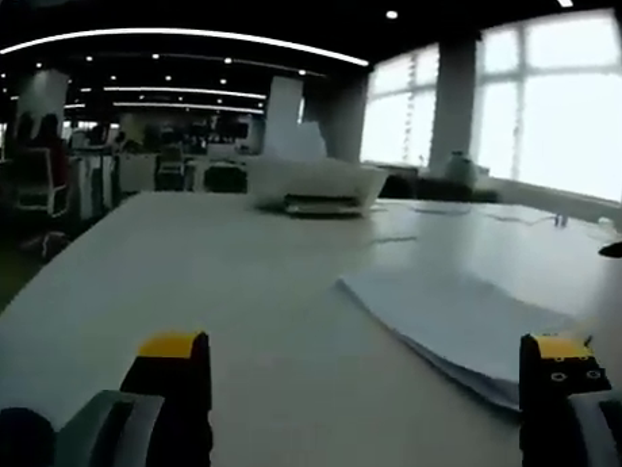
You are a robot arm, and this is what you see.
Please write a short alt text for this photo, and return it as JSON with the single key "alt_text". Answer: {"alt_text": "View from a gripper over a white office table with sheets of paper and a printer-like device"}
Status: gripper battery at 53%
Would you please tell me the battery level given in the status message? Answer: The gripper battery is at 53%.
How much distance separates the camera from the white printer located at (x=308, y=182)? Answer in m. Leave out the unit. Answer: 0.84
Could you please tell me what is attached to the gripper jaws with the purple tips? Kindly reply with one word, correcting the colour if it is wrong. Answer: Yellow
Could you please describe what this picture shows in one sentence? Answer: A gripper's two jaws reach over a white table holding some paper and a white printer-like device, in a dim open office with bright windows on the right.
